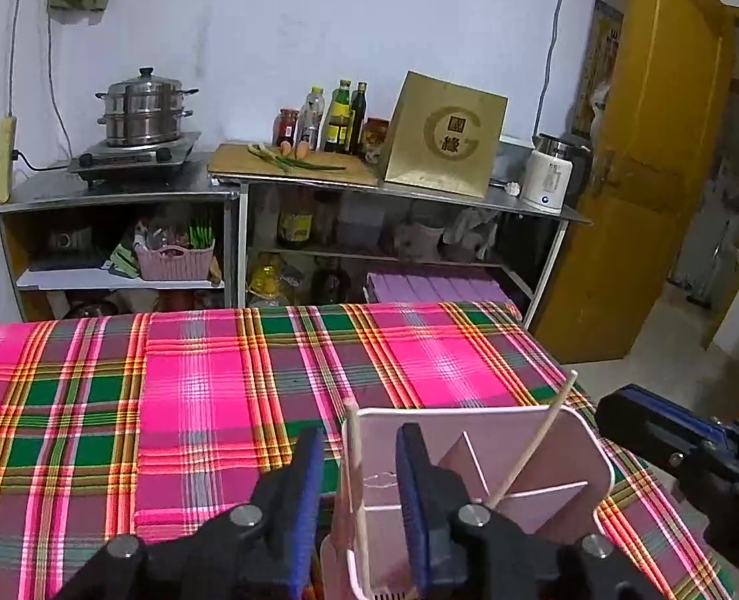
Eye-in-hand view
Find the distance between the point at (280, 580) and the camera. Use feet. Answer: The point at (280, 580) appears at a camera distance of 0.2 ft.
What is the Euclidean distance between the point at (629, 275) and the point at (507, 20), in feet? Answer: The point at (629, 275) and the point at (507, 20) sit about 3.9 ft from each other.
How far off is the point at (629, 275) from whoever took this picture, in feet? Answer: From the viewpoint of this photo, the point at (629, 275) is 5.1 ft away.
